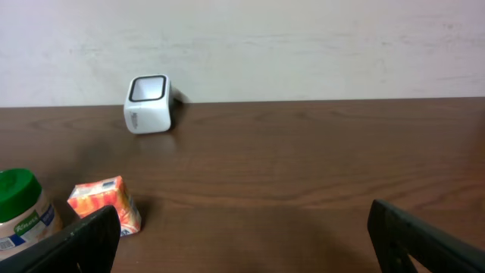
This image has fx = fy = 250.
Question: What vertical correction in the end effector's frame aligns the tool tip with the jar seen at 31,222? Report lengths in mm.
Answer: Down 122 mm.

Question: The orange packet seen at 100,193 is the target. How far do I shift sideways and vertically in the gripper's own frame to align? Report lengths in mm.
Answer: Left 147 mm; down 90 mm.

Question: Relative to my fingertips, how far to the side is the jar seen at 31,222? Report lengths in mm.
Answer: Left 225 mm.

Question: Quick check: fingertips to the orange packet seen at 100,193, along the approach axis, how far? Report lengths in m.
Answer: 0.133 m.

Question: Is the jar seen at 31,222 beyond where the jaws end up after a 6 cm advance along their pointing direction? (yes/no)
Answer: Yes.

